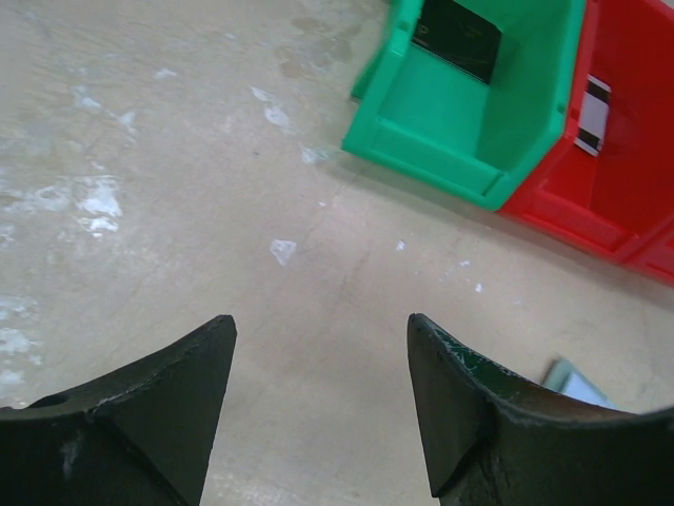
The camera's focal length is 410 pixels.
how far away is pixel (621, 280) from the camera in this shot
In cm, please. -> about 35.9cm
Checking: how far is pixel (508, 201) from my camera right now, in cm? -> about 28.4cm
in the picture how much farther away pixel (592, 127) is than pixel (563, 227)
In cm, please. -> about 5.6cm
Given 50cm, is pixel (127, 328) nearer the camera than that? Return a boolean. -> true
